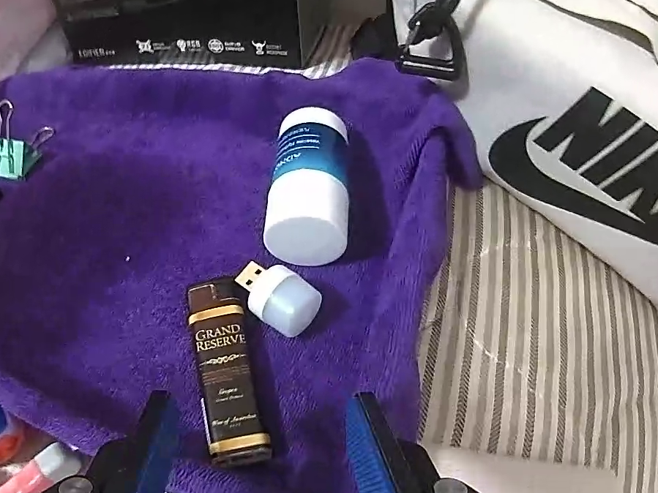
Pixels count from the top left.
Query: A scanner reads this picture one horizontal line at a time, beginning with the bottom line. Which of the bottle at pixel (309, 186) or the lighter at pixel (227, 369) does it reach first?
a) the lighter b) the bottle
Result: a
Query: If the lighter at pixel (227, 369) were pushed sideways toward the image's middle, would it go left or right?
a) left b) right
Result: b
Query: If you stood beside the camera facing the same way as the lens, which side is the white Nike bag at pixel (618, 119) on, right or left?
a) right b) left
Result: a
